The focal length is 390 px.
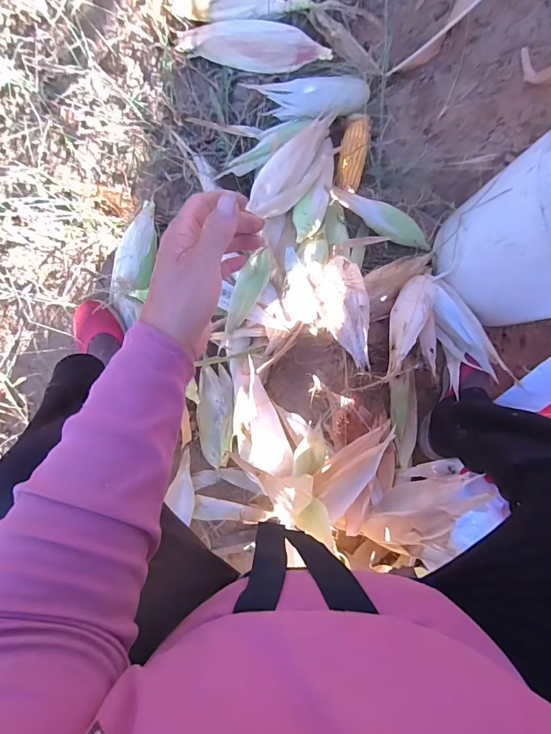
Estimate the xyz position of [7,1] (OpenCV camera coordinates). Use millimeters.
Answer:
(-497, -678, 727)

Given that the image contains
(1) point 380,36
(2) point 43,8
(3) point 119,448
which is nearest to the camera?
(3) point 119,448

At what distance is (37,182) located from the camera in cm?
73.5

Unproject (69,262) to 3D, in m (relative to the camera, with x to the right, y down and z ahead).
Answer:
(-0.410, -0.207, 0.779)

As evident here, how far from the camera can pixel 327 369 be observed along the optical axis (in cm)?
76.6

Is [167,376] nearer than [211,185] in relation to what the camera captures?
Yes

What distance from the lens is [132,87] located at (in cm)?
73.7

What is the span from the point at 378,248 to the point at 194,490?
0.611 m

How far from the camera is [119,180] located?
0.728 metres

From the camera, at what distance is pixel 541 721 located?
8.29 inches

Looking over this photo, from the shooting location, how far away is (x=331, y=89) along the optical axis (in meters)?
0.747

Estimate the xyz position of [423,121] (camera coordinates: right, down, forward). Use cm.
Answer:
(29.4, -48.8, 77.7)

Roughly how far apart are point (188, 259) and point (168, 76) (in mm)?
677

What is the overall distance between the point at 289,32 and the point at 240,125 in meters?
0.178

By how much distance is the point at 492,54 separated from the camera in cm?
77.5

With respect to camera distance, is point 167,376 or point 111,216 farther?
point 111,216

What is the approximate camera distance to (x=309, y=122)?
0.739 metres

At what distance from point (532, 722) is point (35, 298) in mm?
880

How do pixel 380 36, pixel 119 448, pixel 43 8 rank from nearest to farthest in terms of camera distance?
pixel 119 448
pixel 43 8
pixel 380 36

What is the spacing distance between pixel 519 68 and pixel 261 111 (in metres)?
0.520

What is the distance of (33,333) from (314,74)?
0.740 metres

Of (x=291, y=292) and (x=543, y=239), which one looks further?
(x=291, y=292)

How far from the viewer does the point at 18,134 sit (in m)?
0.732
